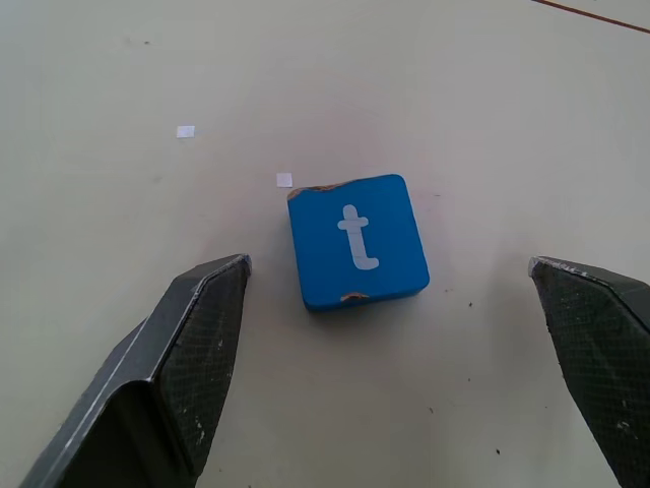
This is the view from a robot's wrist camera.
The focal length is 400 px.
What is the true 3D distance from the surface at column 629, row 295 to the surface at column 289, row 324? Report lengths in cm.
6.8 cm.
checking depth order, the surface at column 180, row 249 or the surface at column 629, row 295 nearer the camera?
The surface at column 629, row 295.
Find the distance between the surface at column 363, row 448 and the camera. Report lengths in cm.
8.7 cm.
When you look at this photo, can you tell me which of the two, the surface at column 619, row 429 or the surface at column 289, row 324, is positioned farther away from the camera that took it?
The surface at column 289, row 324.
5 cm — is the surface at column 280, row 328 closer than that to the camera? (Y/N)
N.
